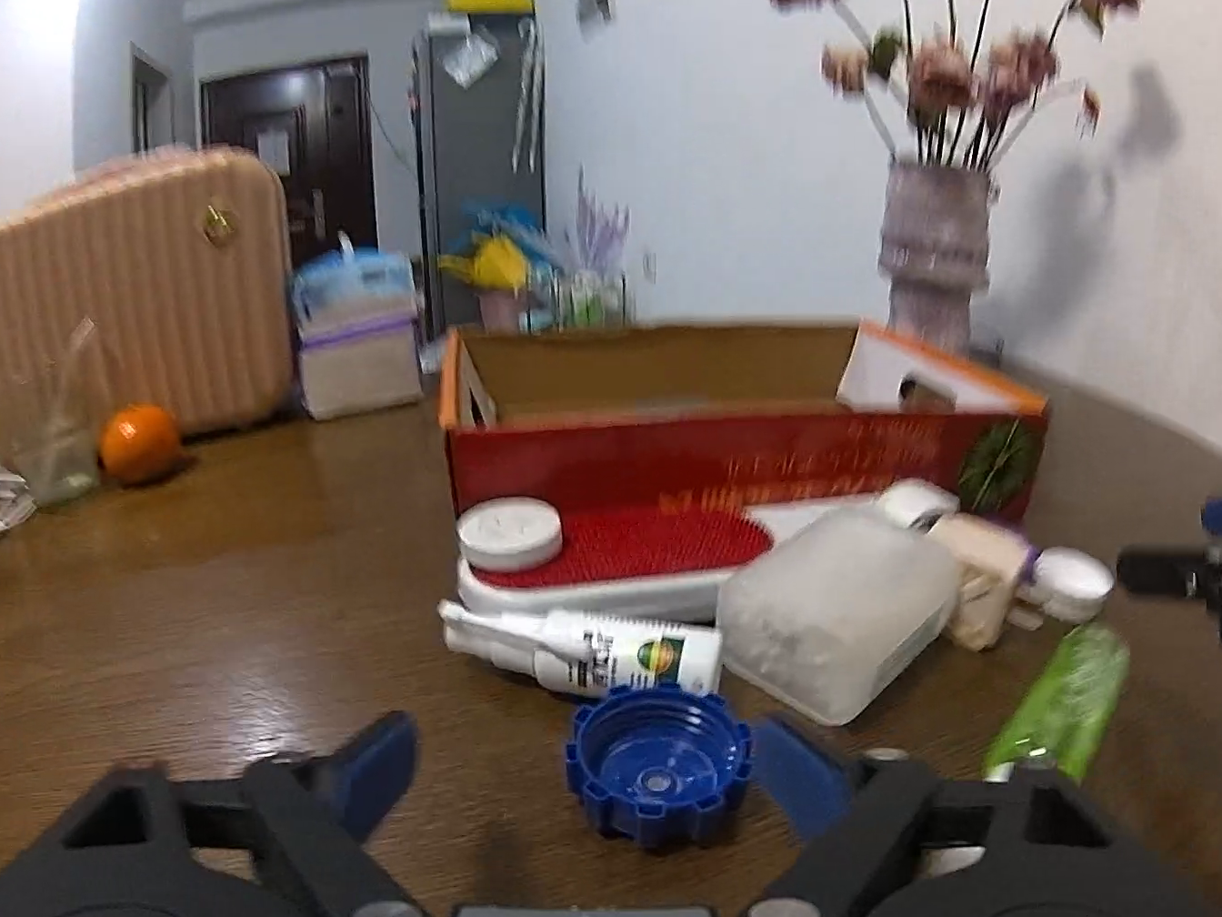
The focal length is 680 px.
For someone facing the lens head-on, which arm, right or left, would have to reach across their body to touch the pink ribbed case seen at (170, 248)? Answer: left
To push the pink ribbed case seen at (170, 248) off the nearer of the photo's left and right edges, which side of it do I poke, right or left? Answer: right
